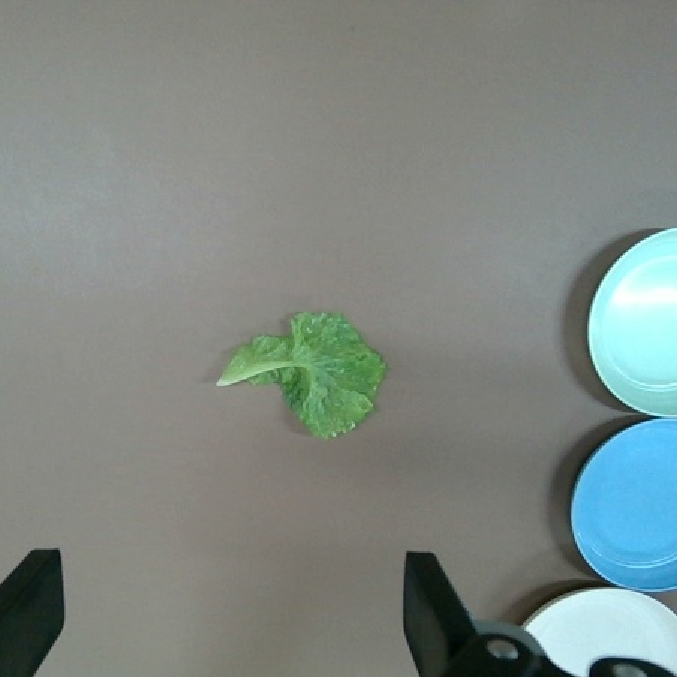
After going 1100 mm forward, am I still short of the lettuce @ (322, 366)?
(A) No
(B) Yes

A

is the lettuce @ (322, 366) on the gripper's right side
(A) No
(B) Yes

B

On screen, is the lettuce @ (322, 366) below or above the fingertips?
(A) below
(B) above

B

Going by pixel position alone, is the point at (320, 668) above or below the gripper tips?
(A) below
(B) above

A

